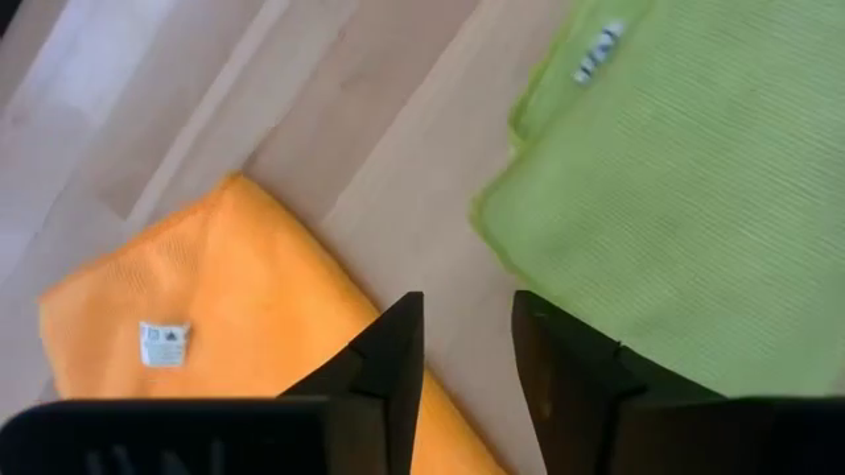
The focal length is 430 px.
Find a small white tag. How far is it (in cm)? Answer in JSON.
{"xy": [163, 337], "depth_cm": 19.7}
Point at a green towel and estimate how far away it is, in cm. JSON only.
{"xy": [658, 211], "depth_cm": 16.0}
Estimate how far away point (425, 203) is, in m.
0.183
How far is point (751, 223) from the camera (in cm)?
15.2
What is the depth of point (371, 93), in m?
0.192
